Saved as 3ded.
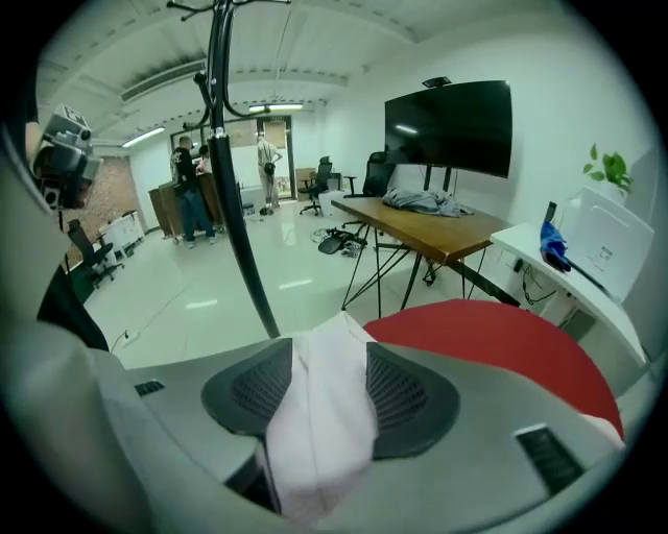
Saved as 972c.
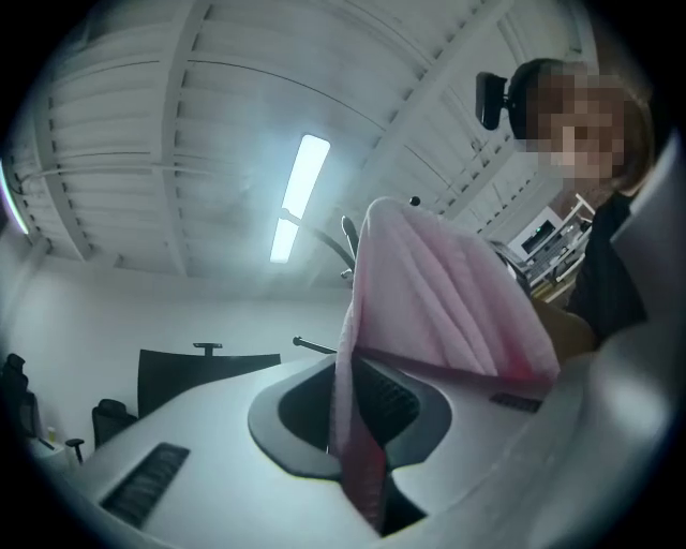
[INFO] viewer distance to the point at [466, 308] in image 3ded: 0.19 meters
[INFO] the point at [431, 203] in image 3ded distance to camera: 0.55 meters
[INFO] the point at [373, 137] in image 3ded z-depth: 2.13 meters
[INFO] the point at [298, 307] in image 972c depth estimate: 2.17 meters
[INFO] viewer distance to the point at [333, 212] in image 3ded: 3.11 meters
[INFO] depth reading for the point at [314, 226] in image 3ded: 2.67 meters
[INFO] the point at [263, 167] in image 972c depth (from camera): 1.14 meters
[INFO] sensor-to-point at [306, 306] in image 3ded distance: 1.17 meters
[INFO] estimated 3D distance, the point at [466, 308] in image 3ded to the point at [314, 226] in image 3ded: 2.62 meters
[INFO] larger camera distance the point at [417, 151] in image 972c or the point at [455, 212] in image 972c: The point at [455, 212] in image 972c
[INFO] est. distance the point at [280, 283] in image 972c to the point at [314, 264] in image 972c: 0.60 meters
